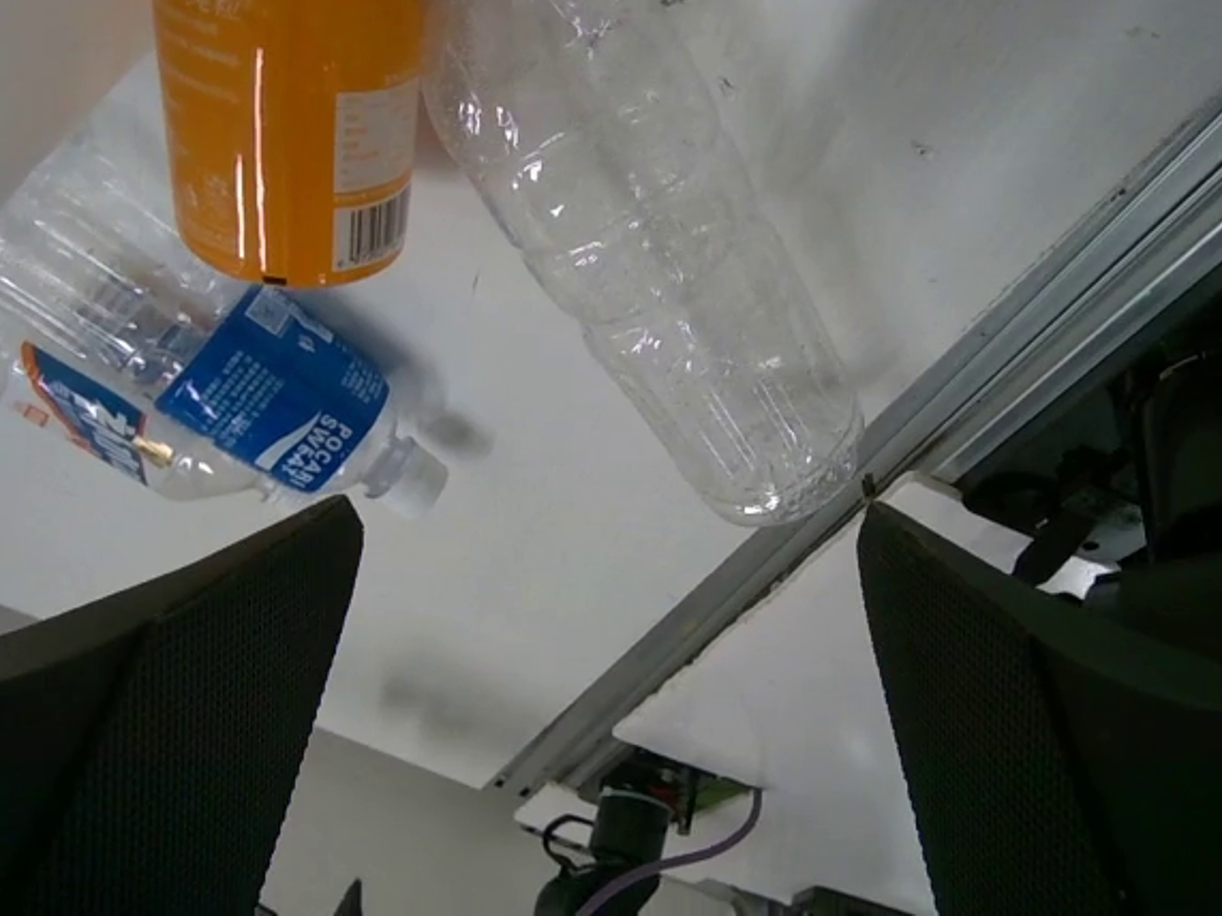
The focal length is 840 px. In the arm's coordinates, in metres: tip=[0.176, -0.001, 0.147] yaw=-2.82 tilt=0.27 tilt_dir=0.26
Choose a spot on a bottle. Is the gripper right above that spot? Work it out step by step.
Bottle: at (287, 11)
Going straight down, the gripper lands at: (757, 111)
Offset right in the image ≈ -0.105 m
Offset up in the image ≈ 0.037 m
Image right, in the arm's axes = (cos(yaw), sin(yaw)) = (cos(-2.82), sin(-2.82)) = (-0.949, -0.316)
Image up, in the arm's axes = (-sin(yaw), cos(yaw)) = (0.316, -0.949)
Move = offset right * image right + offset up * image up = -0.105 * (-0.949, -0.316) + 0.037 * (0.316, -0.949) = (0.111, -0.002) m
Target = tip + move = (0.176, -0.001) + (0.111, -0.002) = (0.287, -0.003) m
Length of the move = sqrt(0.111^2 + (-0.002)^2) = 0.111 m
Lined up (within 0.02 m)? 0.111 >= 0.02, so no
